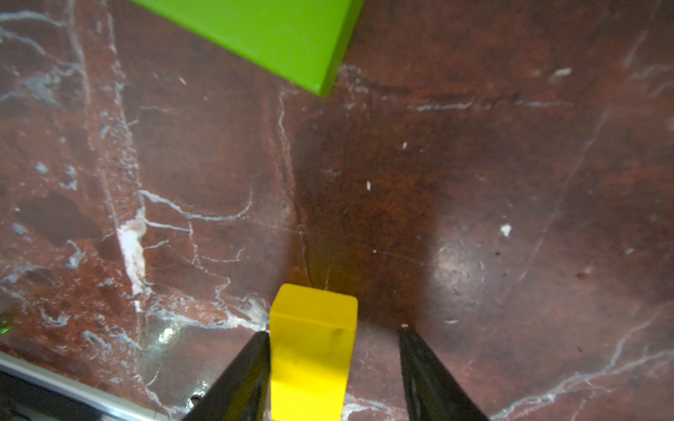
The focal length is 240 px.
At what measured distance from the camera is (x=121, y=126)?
0.078m

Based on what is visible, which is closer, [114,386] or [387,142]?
[387,142]

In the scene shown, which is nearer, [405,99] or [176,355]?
[405,99]

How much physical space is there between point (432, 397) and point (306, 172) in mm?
70

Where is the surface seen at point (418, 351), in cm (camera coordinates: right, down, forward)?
(2.9, 4.5, 8.0)

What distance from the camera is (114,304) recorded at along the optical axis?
0.373 ft

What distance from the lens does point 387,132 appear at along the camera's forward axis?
67 mm

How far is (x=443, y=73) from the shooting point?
6.0 cm

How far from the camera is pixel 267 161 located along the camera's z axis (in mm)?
76

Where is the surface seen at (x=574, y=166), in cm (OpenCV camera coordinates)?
(6.5, -1.1, 6.4)

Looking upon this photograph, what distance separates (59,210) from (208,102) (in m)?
0.084

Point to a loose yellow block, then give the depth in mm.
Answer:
(309, 349), 83 mm

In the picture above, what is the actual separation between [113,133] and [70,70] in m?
0.020

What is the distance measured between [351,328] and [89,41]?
11.5 centimetres

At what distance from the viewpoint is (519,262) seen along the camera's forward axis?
7.7 cm

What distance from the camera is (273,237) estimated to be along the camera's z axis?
0.283 feet

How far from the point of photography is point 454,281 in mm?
83

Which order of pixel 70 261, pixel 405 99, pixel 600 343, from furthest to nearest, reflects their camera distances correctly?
pixel 70 261
pixel 600 343
pixel 405 99
